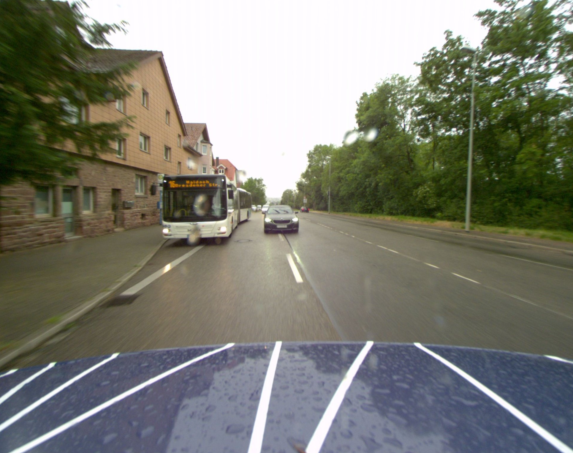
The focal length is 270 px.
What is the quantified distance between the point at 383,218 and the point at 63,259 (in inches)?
1083

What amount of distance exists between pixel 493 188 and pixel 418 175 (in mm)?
10778

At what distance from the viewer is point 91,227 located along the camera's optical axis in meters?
11.5

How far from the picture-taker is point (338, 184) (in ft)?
156

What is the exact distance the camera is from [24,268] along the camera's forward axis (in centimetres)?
669

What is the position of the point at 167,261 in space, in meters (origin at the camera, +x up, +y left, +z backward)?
(-1.07, 3.68, -8.38)

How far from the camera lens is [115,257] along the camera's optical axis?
845 centimetres

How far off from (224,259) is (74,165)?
460 centimetres

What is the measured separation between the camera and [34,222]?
891 cm

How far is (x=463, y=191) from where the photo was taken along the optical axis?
2179cm

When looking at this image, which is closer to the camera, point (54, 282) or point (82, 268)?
point (54, 282)

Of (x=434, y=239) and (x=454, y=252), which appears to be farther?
(x=434, y=239)

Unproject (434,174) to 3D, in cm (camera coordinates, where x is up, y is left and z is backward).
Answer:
(442, -1241, -2281)

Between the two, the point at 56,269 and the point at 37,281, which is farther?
the point at 56,269

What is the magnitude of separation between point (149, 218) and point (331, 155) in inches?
1875

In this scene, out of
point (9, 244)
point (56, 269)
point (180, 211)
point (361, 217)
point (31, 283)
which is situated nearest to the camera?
point (31, 283)

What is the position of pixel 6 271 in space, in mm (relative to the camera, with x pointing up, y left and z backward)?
(-1064, 6617, -6320)

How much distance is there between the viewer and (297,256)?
844 cm

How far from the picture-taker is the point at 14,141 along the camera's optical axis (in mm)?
3602

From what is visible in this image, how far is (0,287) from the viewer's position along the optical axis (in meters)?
5.20

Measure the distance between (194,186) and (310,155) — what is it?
66452mm

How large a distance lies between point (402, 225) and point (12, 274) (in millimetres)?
21629

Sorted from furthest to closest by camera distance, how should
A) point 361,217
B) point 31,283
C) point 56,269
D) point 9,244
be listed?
point 361,217 → point 9,244 → point 56,269 → point 31,283
